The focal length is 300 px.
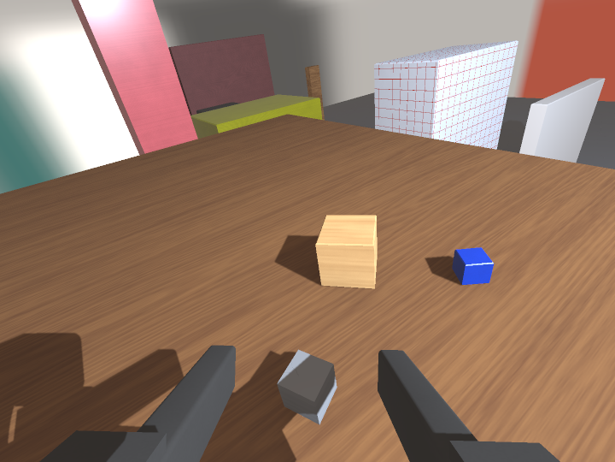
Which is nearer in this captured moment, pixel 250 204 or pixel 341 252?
pixel 341 252

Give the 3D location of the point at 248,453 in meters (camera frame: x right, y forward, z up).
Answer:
(-0.035, 0.177, -0.131)

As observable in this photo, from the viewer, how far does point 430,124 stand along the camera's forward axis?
1.05m

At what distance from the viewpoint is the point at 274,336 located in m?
0.25

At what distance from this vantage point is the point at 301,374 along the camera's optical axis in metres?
0.19

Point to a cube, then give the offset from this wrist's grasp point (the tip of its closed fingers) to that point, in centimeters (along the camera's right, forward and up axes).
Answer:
(348, 251), offset (3.5, 10.6, 5.2)

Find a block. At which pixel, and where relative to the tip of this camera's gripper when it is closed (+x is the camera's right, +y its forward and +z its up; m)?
[307, 386], offset (0.001, 0.027, -0.023)

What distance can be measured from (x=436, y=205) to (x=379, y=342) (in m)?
0.22

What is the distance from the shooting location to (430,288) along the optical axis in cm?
26.7

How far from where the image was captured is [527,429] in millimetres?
168

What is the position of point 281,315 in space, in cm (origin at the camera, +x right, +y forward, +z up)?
(-2.3, 26.4, -7.4)

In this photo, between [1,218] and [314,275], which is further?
[1,218]

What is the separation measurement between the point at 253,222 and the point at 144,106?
932 millimetres

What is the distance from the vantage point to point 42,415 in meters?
0.21

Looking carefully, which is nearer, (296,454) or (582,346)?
(296,454)

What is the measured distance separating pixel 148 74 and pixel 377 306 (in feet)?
3.82

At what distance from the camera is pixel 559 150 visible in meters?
1.68

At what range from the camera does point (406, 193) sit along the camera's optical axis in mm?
423

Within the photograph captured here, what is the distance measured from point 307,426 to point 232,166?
1.759 ft
